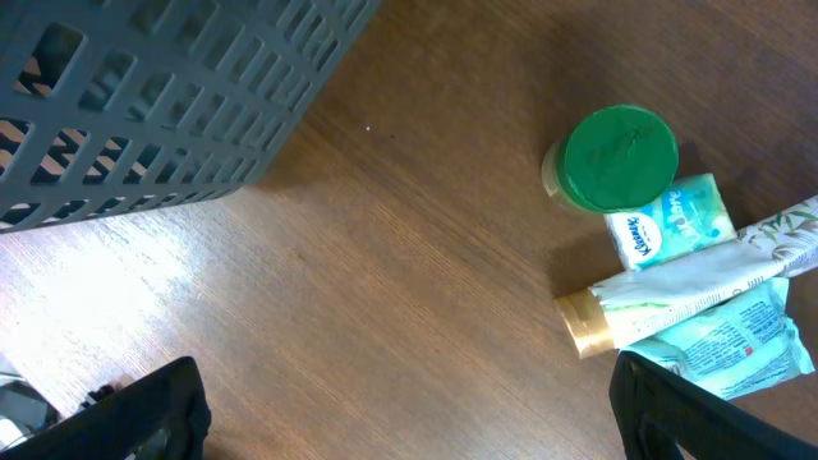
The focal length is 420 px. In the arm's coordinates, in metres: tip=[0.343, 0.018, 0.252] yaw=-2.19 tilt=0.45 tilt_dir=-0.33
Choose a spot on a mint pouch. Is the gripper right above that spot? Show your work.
Mint pouch: pixel (683, 224)
Going straight down, the gripper lands at: (451, 264)
Offset right in the picture ~ 0.168 m
Offset up in the picture ~ 0.037 m
Picture right, in the arm's axes = (cos(yaw), sin(yaw)) = (cos(-2.19), sin(-2.19)) = (-0.580, -0.814)
Picture up, in the arm's axes = (-sin(yaw), cos(yaw)) = (0.814, -0.580)
Move = offset right * picture right + offset up * picture up = 0.168 * (-0.580, -0.814) + 0.037 * (0.814, -0.580) = (-0.067, -0.158) m
Target = tip + move = (0.343, 0.018) + (-0.067, -0.158) = (0.276, -0.140) m
Distance to move = sqrt((-0.067)**2 + (-0.158)**2) = 0.172 m
Lined up (within 0.02 m)? 0.172 >= 0.02, so no
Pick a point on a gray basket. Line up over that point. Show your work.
Gray basket: pixel (160, 88)
Going straight down, the gripper lands at: (451, 264)
Offset right in the picture ~ -0.124 m
Offset up in the picture ~ 0.095 m
Picture right, in the arm's axes = (cos(yaw), sin(yaw)) = (cos(-2.19), sin(-2.19)) = (-0.580, -0.814)
Picture up, in the arm's axes = (-sin(yaw), cos(yaw)) = (0.814, -0.580)
Move = offset right * picture right + offset up * picture up = -0.124 * (-0.580, -0.814) + 0.095 * (0.814, -0.580) = (0.149, 0.046) m
Target = tip + move = (0.343, 0.018) + (0.149, 0.046) = (0.492, 0.064) m
Distance to move = sqrt(0.149**2 + 0.046**2) = 0.156 m
Lined up to begin with (within 0.02 m)? 0.156 >= 0.02, so no
